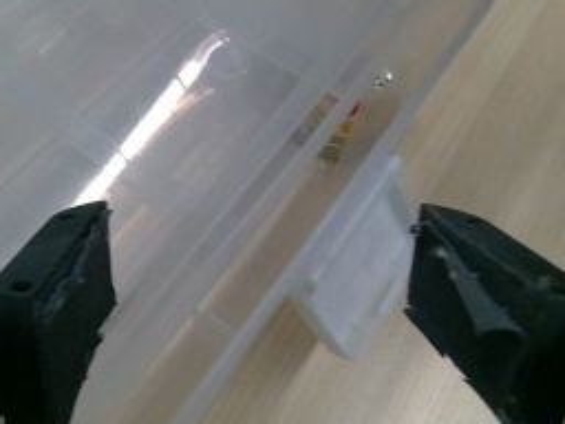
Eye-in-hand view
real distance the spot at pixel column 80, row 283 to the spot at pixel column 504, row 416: 0.073 metres.
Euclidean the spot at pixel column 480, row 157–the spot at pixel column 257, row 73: 0.155 metres.
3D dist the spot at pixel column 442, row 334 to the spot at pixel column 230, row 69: 0.276 metres.
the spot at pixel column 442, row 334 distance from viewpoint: 0.095 metres.
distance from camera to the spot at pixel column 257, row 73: 0.333 metres.
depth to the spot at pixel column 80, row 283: 0.080 metres.
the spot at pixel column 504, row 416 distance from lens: 0.081 metres.
